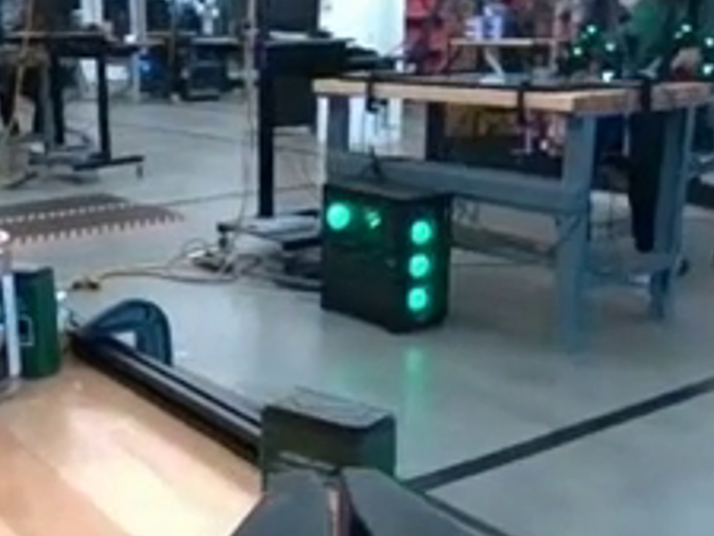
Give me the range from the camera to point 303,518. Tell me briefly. Close to 0.3 ft.
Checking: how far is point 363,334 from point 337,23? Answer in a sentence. The distance is about 6.5 ft.
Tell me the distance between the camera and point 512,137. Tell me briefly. Around 13.2 ft.
